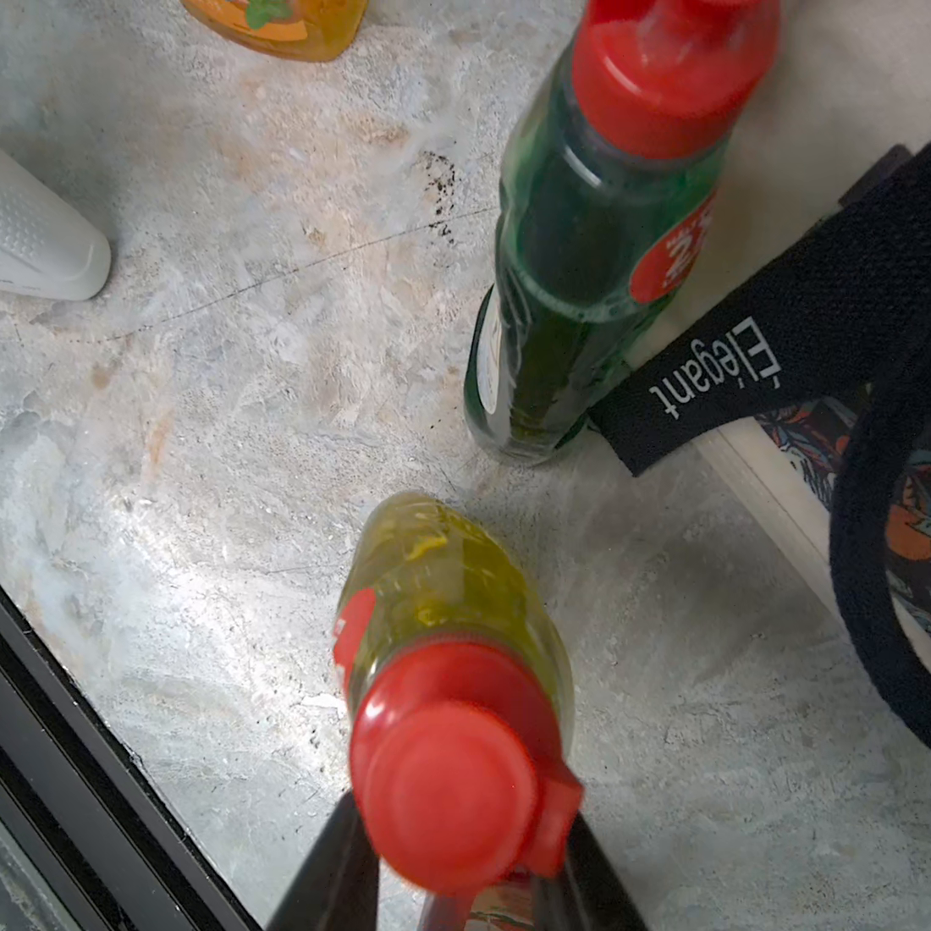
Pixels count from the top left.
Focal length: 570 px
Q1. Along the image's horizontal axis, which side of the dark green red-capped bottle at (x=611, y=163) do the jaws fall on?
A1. left

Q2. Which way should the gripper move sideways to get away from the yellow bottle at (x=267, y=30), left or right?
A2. right

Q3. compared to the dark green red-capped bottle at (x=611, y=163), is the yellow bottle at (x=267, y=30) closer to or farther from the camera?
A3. farther

